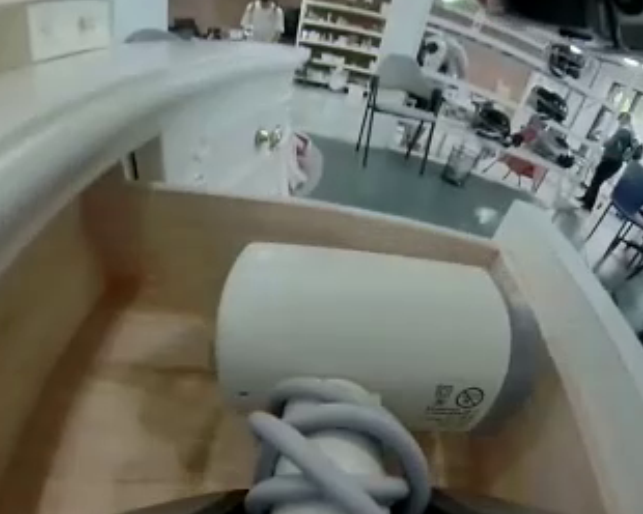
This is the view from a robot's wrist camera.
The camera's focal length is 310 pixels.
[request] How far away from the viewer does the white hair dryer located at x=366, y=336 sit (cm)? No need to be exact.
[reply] I'd say 10 cm.
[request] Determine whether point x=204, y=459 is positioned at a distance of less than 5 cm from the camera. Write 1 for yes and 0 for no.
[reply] 0
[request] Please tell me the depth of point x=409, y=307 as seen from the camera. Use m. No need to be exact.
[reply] Close to 0.10 m.
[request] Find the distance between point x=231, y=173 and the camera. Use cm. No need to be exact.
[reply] 31 cm or so.
